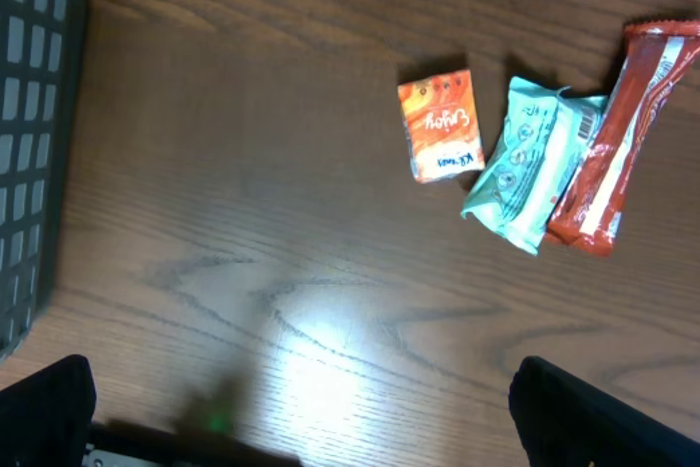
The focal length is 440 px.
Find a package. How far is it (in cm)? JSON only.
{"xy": [553, 122], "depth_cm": 32.0}
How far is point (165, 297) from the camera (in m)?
0.399
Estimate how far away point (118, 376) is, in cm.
41.9
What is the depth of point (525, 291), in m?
0.368
